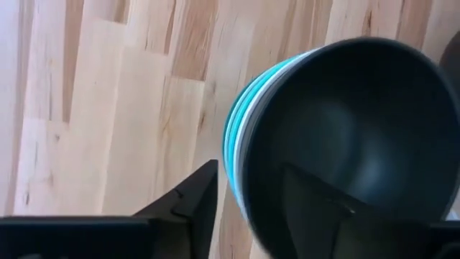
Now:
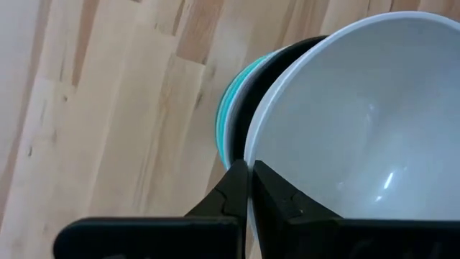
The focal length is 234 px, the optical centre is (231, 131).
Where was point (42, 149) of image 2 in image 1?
[40, 194]
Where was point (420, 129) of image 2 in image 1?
out of view
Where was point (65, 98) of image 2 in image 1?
[57, 138]
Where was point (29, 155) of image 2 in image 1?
[26, 203]
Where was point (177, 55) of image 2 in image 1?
[172, 74]
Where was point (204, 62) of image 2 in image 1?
[203, 79]
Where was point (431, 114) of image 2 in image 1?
out of view
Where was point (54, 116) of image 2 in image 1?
[48, 157]
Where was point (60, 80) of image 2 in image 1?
[50, 118]
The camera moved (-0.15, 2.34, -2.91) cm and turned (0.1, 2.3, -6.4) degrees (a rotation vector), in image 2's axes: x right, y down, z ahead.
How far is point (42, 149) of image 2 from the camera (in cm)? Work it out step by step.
Match in image 1: (40, 194)
Lens distortion: small
Without the rotation = (40, 194) rotated by (-0.1, -2.3, 6.4) degrees = (18, 174)
Shift in y = 174 - 149 = 25 px
Pixels from centre = 174 - 131 = 43 px
Depth = (focal length * move down - pixels from centre * move ahead) / shift = (234 * 2.34 - 43 * (-2.91)) / 25 = (547.56 - (-125.13)) / 25 = 672.69 / 25 = 26.9 cm
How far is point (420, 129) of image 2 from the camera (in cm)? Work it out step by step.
Match in image 1: out of view, so can't triangulate
Depth by eye: about 14.6 cm
